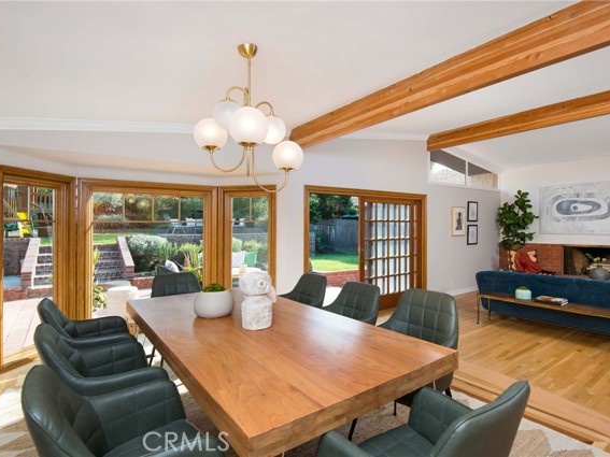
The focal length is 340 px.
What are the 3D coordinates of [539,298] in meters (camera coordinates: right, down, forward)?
(2.82, 0.84, 3.96)

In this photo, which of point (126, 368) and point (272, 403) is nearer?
point (272, 403)

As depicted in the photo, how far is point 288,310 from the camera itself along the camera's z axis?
2.45 meters

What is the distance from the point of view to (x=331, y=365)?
1.46 m

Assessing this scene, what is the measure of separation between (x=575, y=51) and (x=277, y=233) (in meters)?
3.35

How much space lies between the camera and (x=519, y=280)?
4.32m

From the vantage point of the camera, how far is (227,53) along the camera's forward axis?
2.12 meters

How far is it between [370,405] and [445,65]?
7.76 ft

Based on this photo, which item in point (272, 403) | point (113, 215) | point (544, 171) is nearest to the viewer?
point (272, 403)

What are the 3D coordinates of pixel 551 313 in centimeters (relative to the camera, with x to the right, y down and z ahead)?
(301, 104, 401)

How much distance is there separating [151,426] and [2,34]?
2.10 metres

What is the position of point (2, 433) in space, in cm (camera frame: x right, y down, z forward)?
(-192, 130, 223)

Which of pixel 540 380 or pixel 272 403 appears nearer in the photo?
pixel 272 403

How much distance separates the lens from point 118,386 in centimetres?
156

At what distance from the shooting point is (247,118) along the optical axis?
5.79 ft

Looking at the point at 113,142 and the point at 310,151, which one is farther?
the point at 310,151

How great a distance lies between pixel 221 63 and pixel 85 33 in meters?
0.74

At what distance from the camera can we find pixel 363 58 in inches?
89.9

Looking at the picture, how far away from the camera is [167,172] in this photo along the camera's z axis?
420cm

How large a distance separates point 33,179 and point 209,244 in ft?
6.22

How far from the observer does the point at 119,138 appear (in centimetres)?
336

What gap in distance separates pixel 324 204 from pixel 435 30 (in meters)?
3.15

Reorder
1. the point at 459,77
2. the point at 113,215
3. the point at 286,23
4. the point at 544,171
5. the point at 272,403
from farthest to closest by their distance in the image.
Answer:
the point at 544,171 > the point at 113,215 > the point at 459,77 > the point at 286,23 > the point at 272,403
